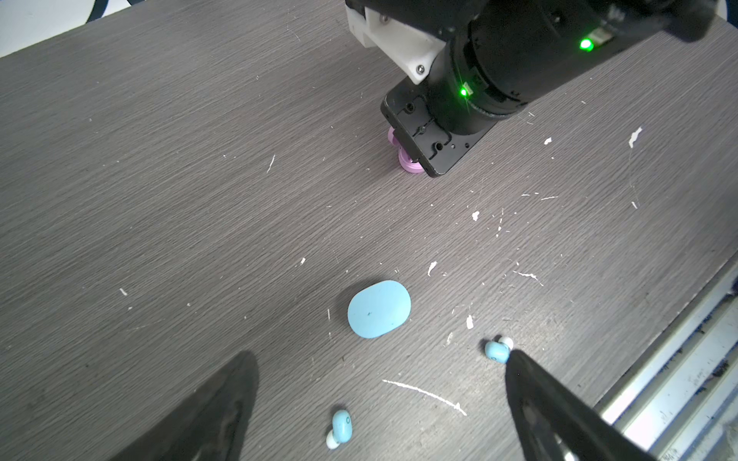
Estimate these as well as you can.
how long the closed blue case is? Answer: Around 2.3 inches.
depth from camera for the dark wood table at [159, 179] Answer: Around 11.6 inches.
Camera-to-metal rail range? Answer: Around 9.5 inches.
